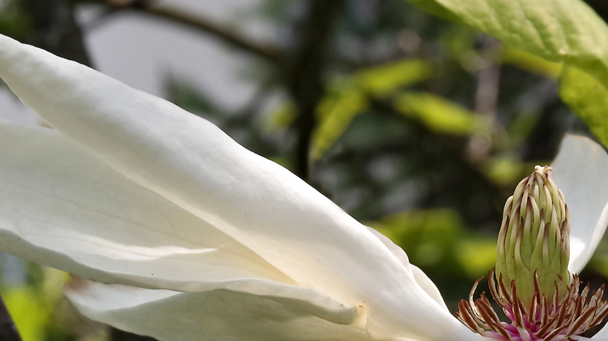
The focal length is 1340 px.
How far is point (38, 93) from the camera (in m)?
0.223
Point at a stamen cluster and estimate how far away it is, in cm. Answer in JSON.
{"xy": [533, 311], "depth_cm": 27.1}
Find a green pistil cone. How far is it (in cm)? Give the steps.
Position in the image: (535, 239)
Opposite edges: (530, 301), (536, 166)
Apparent size = √((536 - 530)² + (301 - 166)²) = 135 px
Actual size ≈ 2.7 cm
Depth = focal length × actual size / apparent size = 1340 × 2.7 / 135 = 26.8 cm
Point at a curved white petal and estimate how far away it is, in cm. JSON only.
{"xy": [229, 193], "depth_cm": 22.6}
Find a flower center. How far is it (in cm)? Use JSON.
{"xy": [533, 273], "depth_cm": 27.2}
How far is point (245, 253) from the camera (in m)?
0.240
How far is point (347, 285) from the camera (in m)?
0.236
